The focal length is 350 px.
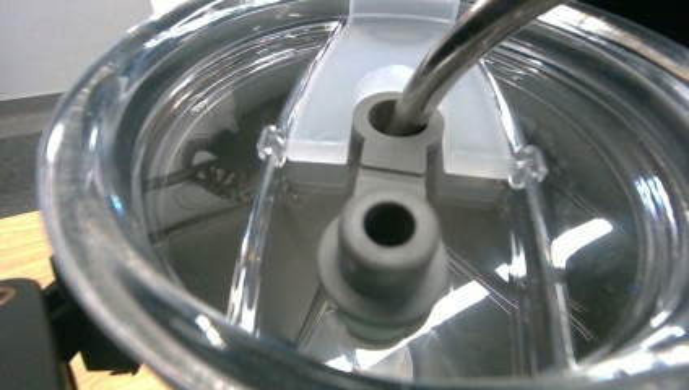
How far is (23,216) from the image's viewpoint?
36.2cm

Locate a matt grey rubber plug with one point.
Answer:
[389,260]

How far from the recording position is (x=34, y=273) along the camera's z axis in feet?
1.055

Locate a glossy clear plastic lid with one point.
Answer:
(130,244)

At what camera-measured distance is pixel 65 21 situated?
1295mm

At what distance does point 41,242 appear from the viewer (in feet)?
1.129

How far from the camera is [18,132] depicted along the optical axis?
4.503ft

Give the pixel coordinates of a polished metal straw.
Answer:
(455, 56)
